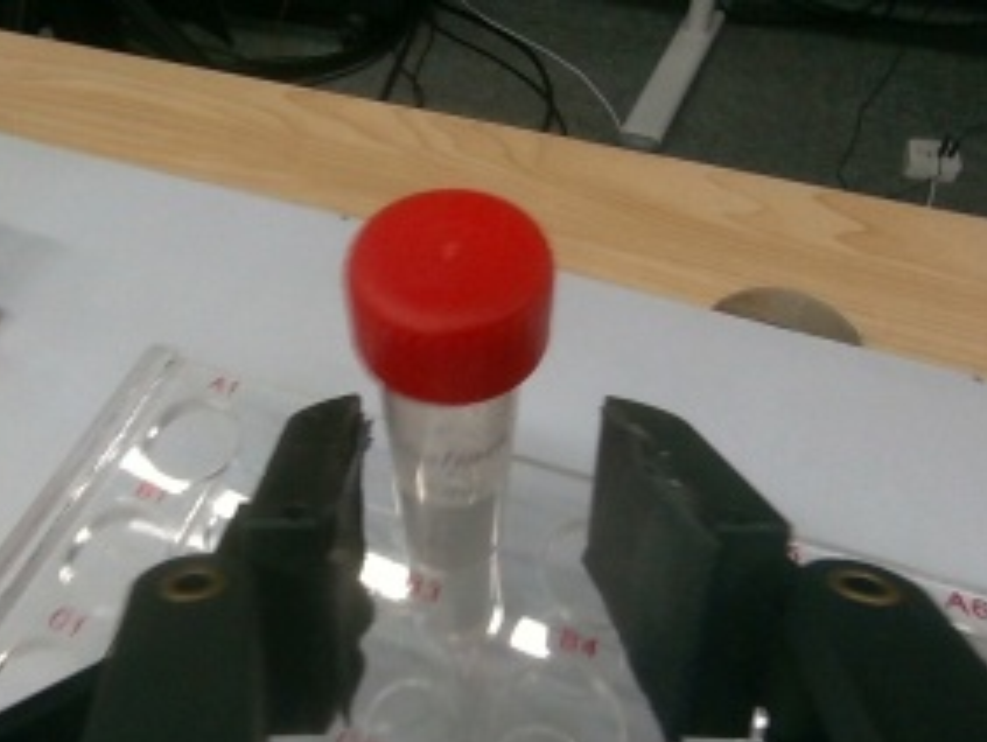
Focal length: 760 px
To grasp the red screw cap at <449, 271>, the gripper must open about 2.0 centimeters.
